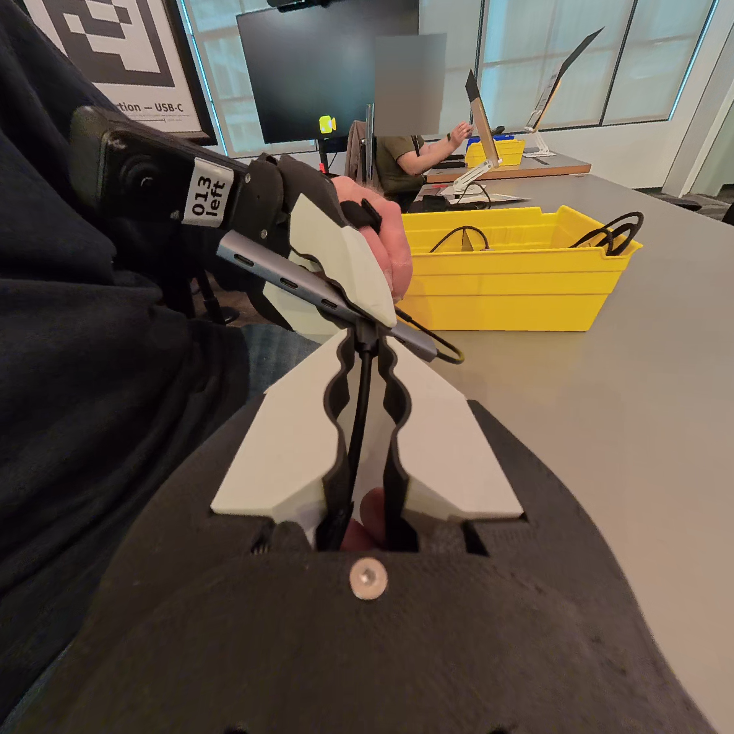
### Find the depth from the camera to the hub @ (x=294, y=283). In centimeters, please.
14.3 centimeters.

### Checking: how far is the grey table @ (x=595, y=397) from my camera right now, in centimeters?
28.2 centimeters.

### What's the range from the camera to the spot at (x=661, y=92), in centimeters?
354.2 centimeters.

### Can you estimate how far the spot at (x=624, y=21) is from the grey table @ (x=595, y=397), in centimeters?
544.0 centimeters.

